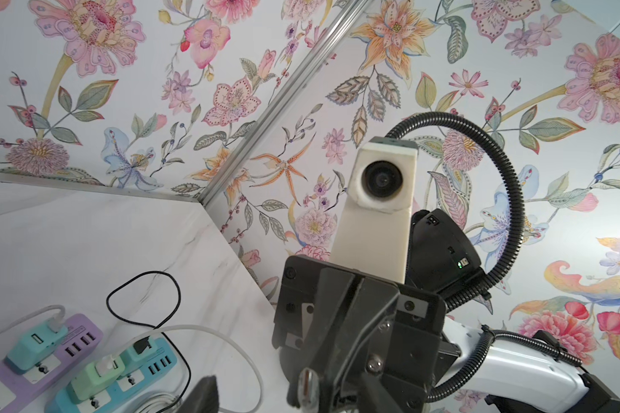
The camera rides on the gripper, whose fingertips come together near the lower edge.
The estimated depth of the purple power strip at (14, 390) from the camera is 0.294 meters.
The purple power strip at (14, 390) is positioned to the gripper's left.
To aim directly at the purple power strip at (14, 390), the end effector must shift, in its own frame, down.
